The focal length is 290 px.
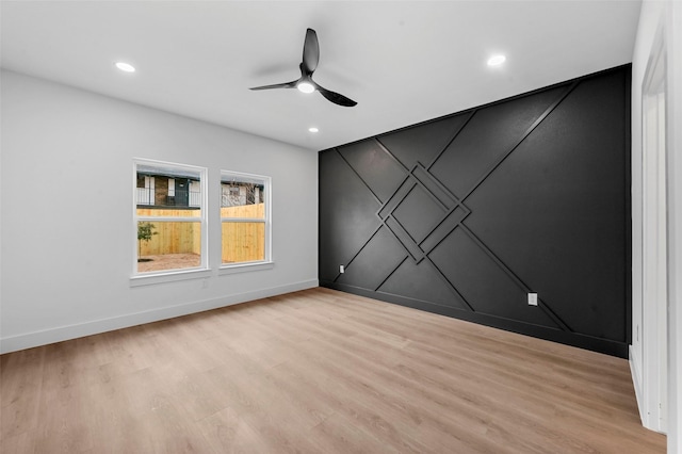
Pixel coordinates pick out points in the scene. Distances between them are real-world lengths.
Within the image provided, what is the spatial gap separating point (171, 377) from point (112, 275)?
5.85ft

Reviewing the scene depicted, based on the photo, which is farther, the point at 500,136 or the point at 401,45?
the point at 500,136

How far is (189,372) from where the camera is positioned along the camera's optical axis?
7.81 ft

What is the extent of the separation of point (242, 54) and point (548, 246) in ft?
11.8

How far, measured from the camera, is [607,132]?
2715 millimetres

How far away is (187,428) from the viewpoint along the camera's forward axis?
1.72 metres

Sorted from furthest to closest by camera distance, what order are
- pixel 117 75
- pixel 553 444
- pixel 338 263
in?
pixel 338 263, pixel 117 75, pixel 553 444

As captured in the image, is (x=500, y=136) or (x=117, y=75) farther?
(x=500, y=136)

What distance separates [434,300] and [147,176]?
13.7 feet

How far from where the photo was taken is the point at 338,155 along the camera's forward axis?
5.34m

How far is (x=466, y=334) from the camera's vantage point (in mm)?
3215

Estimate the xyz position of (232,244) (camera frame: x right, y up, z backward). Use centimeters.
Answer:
(-174, -28, -459)

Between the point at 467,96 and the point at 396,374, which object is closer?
the point at 396,374

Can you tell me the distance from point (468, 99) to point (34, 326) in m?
5.25

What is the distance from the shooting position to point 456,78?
2.90 metres

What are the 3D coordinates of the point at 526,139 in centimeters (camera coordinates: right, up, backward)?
(209, 99, -321)

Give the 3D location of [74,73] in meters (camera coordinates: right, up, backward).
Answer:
(-2.62, 1.51, -2.80)

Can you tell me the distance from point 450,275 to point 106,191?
14.2 ft

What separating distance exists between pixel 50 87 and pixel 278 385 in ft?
12.3

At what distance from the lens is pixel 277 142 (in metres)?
5.02

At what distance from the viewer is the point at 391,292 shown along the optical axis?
4.50 m

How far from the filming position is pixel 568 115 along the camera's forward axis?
9.65ft

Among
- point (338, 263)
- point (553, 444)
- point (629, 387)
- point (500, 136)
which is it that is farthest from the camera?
point (338, 263)
